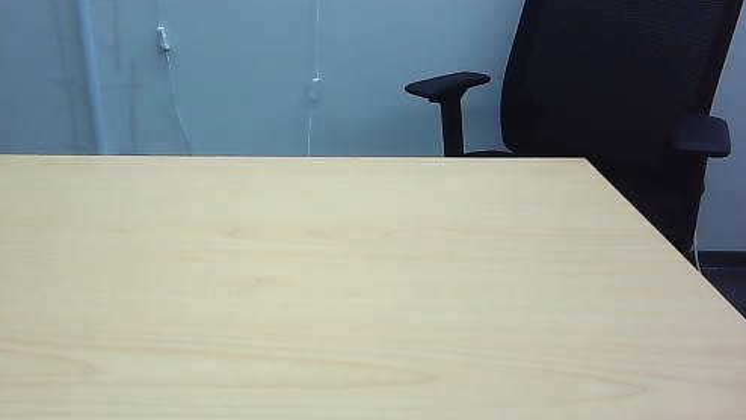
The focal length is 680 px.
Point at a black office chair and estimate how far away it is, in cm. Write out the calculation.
Pixel: (631, 32)
Opposite edges: (517, 33), (722, 62)
Apparent size = sqrt((722 - 517)^2 + (62 - 33)^2) = 207 px
Physical size ≈ 45.4 cm
Distance from the camera = focal length * physical size / apparent size = 680 * 45.4 / 207 = 149.1 cm
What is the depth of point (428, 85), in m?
1.655
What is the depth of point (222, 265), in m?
0.526
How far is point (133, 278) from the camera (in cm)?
50.6
